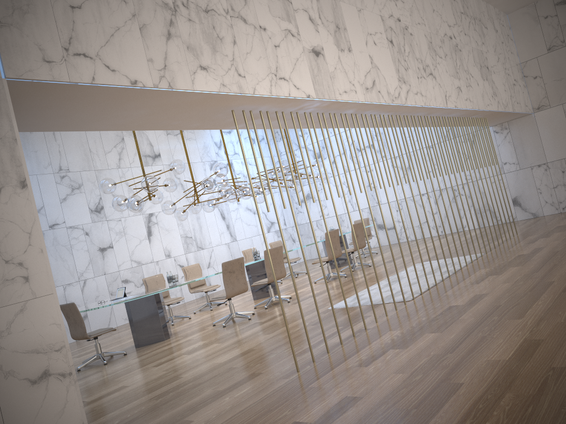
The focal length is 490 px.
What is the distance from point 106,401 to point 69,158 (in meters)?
7.77

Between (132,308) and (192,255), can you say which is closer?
(132,308)

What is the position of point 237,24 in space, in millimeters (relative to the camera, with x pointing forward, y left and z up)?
(4369, 401, 1672)

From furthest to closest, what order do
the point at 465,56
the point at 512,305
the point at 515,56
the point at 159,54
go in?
1. the point at 515,56
2. the point at 465,56
3. the point at 512,305
4. the point at 159,54

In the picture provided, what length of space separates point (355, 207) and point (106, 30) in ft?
41.6

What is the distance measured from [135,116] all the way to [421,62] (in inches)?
190

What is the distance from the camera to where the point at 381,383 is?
3.62 m

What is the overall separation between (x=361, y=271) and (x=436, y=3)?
524 cm

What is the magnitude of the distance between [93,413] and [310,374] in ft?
7.23

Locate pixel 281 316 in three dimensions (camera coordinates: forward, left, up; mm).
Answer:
(7395, 29, -1580)

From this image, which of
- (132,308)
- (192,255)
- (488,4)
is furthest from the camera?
(192,255)

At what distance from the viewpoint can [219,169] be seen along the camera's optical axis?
29.8 feet

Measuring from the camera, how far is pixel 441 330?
179 inches

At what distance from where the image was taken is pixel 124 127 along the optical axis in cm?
434

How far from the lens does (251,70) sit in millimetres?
4374

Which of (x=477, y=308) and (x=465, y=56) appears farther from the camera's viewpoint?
(x=465, y=56)

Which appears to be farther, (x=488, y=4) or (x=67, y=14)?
(x=488, y=4)

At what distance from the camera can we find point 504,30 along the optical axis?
11471 mm

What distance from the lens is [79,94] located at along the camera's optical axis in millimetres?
3305

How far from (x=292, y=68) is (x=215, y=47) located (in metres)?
1.01

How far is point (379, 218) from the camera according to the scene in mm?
14970

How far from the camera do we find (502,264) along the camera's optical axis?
7077 mm

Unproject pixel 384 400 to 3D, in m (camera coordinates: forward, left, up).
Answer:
(3.29, -0.68, -1.27)
